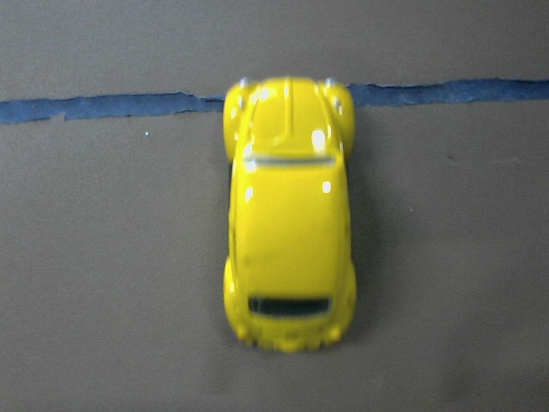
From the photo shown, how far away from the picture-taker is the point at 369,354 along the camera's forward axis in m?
0.155

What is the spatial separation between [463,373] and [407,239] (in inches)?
2.19

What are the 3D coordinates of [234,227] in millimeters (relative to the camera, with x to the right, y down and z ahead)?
(-13, 6, 132)

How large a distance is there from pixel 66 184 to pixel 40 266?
0.035m

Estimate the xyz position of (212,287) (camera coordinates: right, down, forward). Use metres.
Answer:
(-0.025, 0.031, 0.159)

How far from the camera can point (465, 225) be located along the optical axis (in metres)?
0.158

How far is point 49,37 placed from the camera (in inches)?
6.60

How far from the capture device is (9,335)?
0.522 ft

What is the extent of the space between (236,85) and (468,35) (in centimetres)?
9.8

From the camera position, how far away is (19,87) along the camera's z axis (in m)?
0.166

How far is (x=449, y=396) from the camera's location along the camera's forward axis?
6.03 inches

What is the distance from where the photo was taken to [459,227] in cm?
15.8

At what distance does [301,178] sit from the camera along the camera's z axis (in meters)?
0.128

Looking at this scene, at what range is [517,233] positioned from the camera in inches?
6.18

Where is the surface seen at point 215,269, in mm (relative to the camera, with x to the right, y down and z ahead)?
(-24, 25, 159)

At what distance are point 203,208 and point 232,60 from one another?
62mm

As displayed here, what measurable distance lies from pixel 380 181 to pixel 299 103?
4.8 cm

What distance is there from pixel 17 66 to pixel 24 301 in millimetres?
98
